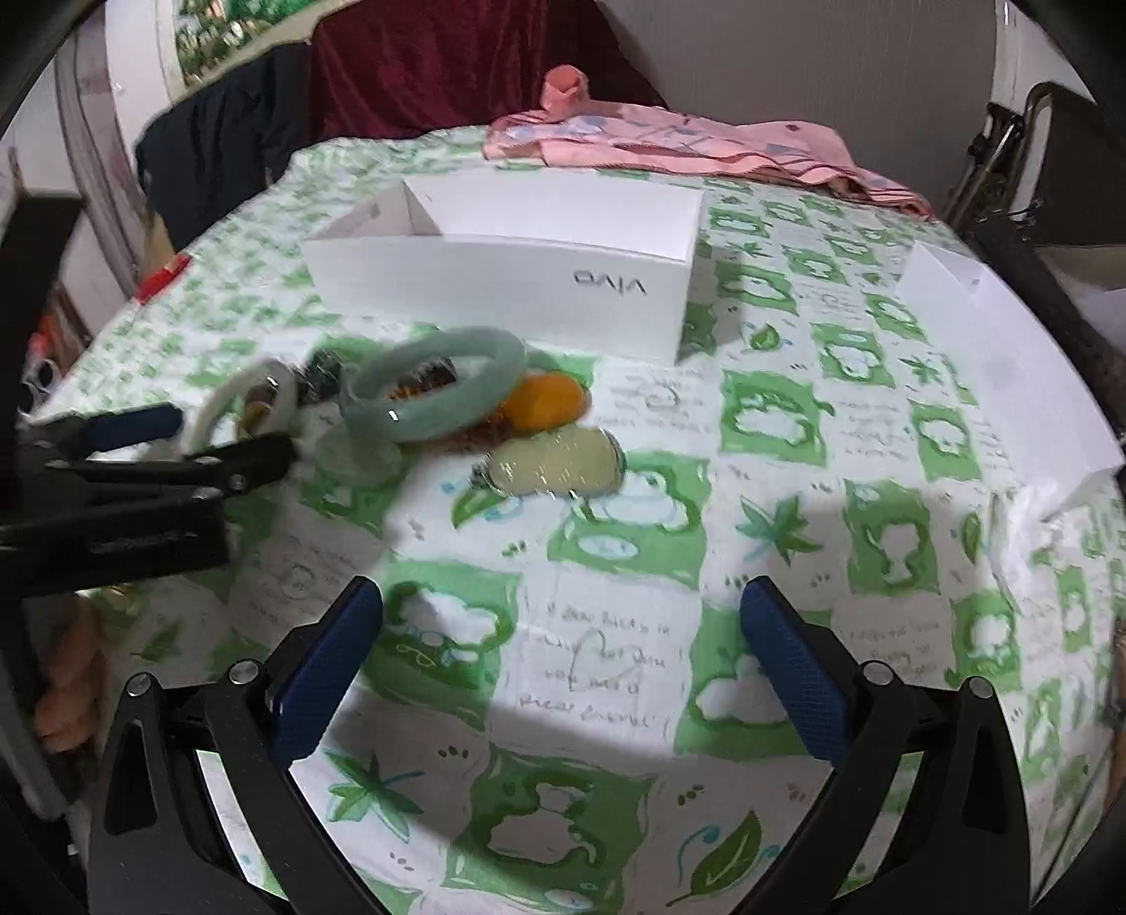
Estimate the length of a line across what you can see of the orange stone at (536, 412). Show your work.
Real span ≈ 3.0 cm
Edge pixels: (513, 434), (574, 378)
Span in pixels = √((574 - 513)² + (434 - 378)²) = 83 px
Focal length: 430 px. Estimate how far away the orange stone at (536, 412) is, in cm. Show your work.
Depth = focal length · real span / span in pixels = 430 · 3.0 / 83 = 15.5 cm
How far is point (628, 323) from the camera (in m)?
0.153
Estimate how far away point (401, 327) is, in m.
0.187
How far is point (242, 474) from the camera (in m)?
0.117
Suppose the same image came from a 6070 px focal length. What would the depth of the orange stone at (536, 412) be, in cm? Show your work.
Depth = focal length · real span / span in pixels = 6070 · 3.0 / 83 = 219.4 cm
